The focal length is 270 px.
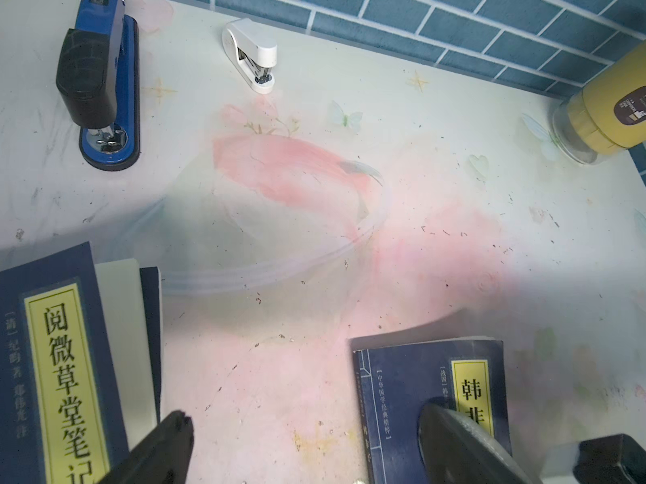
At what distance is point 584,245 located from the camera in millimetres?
399

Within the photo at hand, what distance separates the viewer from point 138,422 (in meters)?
0.128

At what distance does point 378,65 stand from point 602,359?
43.4 centimetres

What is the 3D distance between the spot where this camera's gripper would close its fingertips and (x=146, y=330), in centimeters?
10.8

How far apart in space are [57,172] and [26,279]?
0.124m

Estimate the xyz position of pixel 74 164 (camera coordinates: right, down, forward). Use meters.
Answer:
(-0.198, -0.058, 0.206)

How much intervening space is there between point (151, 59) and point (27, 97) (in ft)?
0.341

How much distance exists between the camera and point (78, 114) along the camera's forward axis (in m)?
0.177

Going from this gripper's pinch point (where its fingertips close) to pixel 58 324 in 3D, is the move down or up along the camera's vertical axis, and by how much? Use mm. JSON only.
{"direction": "up", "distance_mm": 21}

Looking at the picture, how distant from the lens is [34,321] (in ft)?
0.382

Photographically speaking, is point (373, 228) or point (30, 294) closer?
point (30, 294)

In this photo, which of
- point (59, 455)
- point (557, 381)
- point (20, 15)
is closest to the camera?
point (59, 455)

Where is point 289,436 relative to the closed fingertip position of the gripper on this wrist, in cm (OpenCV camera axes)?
(-2.0, 8.1, 10.3)

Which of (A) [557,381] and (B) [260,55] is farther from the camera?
(A) [557,381]

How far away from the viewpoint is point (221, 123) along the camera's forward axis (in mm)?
263

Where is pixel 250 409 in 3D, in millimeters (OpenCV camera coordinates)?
(-54, 117, 192)

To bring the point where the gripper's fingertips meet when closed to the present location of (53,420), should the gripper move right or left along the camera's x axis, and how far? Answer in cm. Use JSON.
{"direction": "left", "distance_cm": 11.6}

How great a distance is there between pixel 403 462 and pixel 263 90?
345mm

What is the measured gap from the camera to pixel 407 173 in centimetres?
32.7

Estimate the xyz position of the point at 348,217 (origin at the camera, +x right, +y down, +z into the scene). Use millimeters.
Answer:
(25, -22, 277)

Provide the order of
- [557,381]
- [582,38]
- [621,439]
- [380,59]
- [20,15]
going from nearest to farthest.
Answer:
[621,439] → [20,15] → [557,381] → [380,59] → [582,38]

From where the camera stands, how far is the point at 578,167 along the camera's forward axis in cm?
46.0

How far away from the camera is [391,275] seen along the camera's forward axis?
0.273 metres

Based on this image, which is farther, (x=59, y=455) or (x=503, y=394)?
(x=503, y=394)

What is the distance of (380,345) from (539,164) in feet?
1.228

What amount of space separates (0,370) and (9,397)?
0.013m

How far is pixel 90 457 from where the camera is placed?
0.109m
